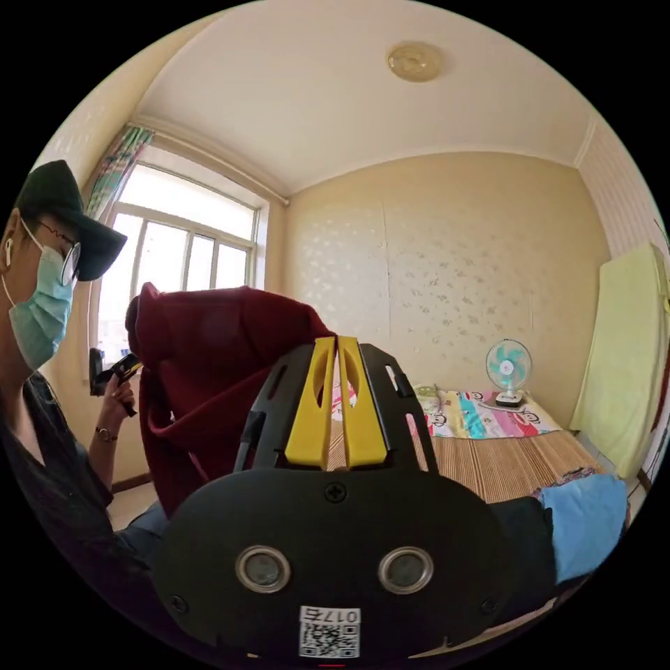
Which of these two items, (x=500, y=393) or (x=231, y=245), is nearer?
(x=500, y=393)

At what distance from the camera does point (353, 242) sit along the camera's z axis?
186.6 cm

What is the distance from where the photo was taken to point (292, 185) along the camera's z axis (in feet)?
6.94

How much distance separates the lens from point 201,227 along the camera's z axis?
159.1 cm

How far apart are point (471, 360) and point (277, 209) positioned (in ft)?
9.29

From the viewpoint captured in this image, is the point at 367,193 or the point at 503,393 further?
the point at 367,193

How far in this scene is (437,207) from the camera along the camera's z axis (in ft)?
4.66

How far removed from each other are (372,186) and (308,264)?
3.718 feet

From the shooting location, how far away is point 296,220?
221.5cm

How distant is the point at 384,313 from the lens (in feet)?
5.80

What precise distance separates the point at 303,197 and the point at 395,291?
178.8cm

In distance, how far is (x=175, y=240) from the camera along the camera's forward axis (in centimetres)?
136.1

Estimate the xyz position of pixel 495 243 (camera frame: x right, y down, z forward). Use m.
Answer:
(1.368, -0.848, 1.219)

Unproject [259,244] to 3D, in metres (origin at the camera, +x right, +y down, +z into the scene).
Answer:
(-0.968, -1.245, 2.199)

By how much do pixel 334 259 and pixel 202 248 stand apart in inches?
56.25

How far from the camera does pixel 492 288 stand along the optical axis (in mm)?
1295

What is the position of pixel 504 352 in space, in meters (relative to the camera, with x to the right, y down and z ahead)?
(1.194, 0.066, 1.085)

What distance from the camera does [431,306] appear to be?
5.130 feet

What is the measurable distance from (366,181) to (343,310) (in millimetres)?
1498

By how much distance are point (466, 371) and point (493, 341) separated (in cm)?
34.3
